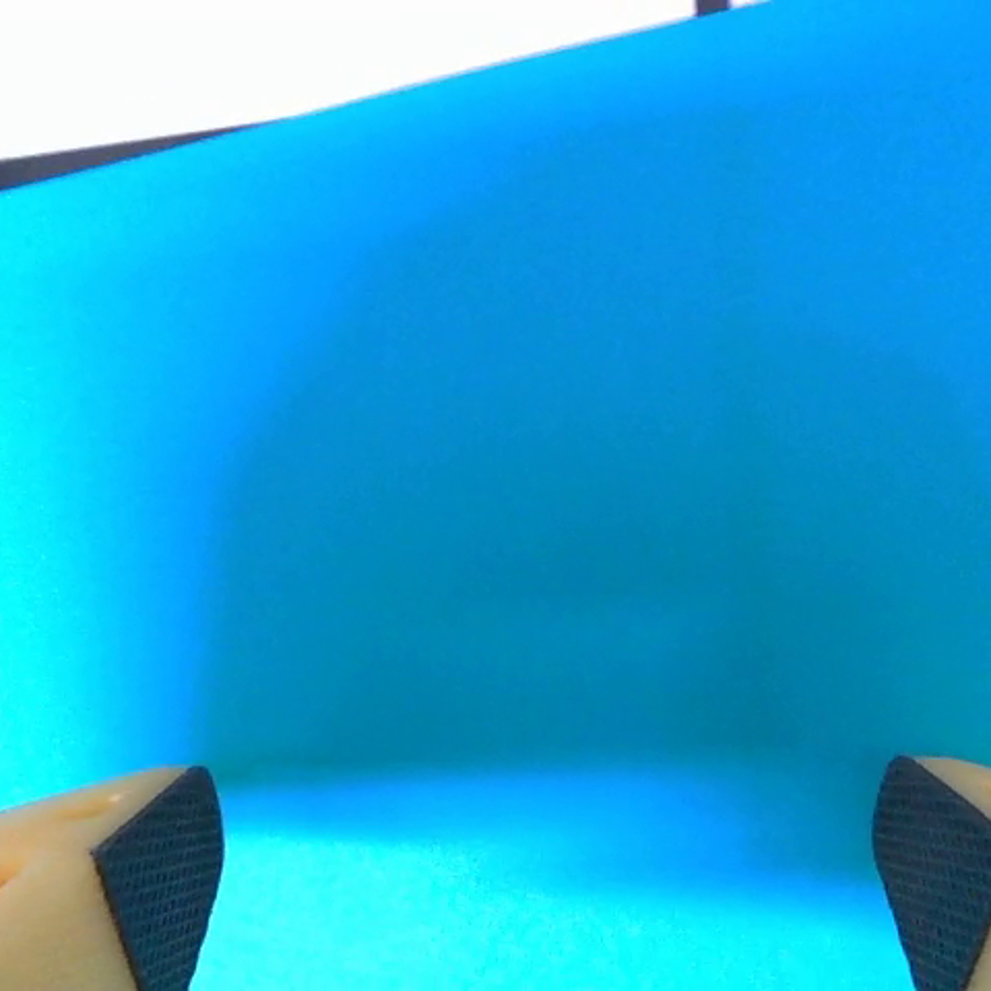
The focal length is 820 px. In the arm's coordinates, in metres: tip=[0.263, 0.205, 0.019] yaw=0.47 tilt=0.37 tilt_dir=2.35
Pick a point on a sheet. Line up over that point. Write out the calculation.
Sheet: at (531, 413)
Going straight down, the gripper lands at: (555, 771)
Gap right in the image ≈ -0.001 m
Gap up in the image ≈ 0.044 m
Image right, in the arm's axes = (cos(yaw), sin(yaw)) = (cos(0.47), sin(0.47)) = (0.892, 0.453)
Image up, in the arm's axes = (-sin(yaw), cos(yaw)) = (-0.453, 0.892)
Move = gap right · image right + gap up · image up = -0.001 · (0.892, 0.453) + 0.044 · (-0.453, 0.892) = (-0.021, 0.039) m
Goal = tip + move = (0.263, 0.205) + (-0.021, 0.039) = (0.242, 0.244) m
Distance to move = √((-0.021)² + 0.039²) = 0.044 m
Lined up to begin with (within 0.02 m)? 0.044 ≥ 0.02, so no
